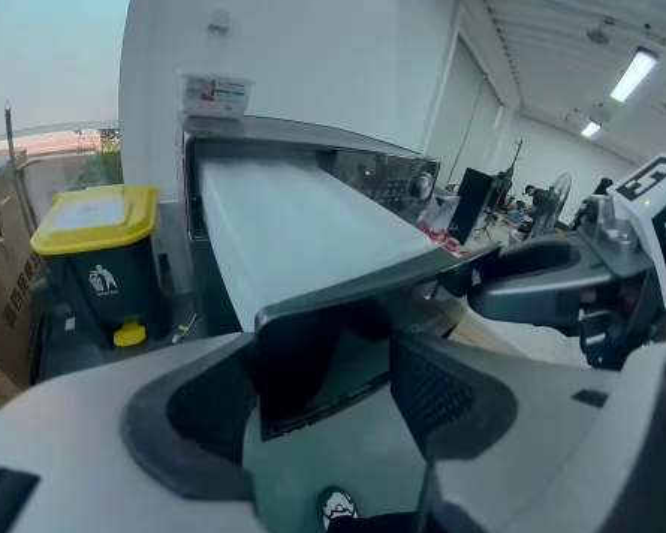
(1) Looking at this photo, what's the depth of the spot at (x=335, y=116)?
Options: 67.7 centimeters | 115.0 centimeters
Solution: 115.0 centimeters
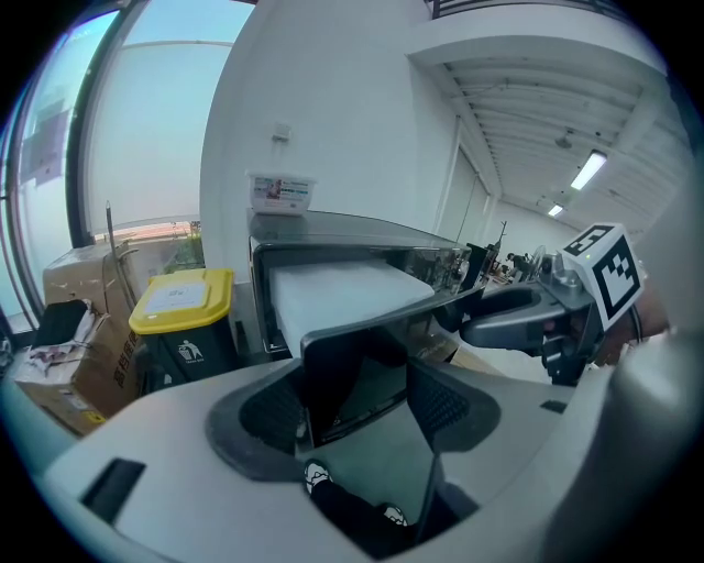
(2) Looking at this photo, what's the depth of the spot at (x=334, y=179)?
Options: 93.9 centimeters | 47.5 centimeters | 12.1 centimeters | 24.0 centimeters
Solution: 93.9 centimeters
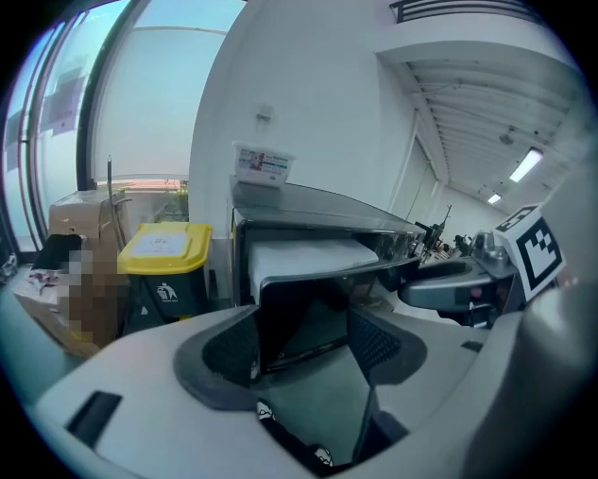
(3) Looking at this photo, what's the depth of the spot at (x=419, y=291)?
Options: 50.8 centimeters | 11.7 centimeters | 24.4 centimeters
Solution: 11.7 centimeters
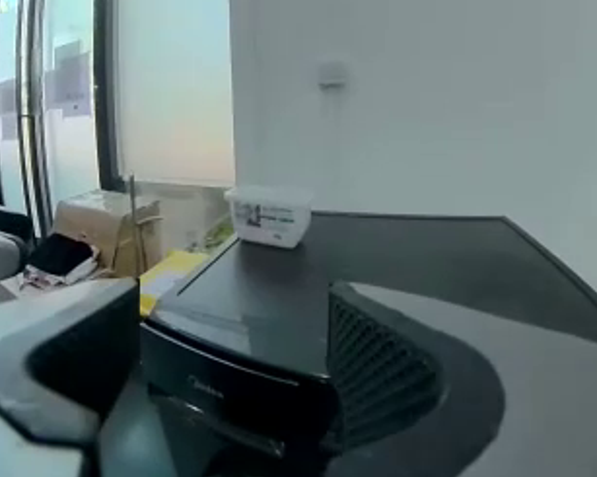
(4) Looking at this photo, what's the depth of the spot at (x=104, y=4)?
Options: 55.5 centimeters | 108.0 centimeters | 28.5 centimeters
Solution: 108.0 centimeters
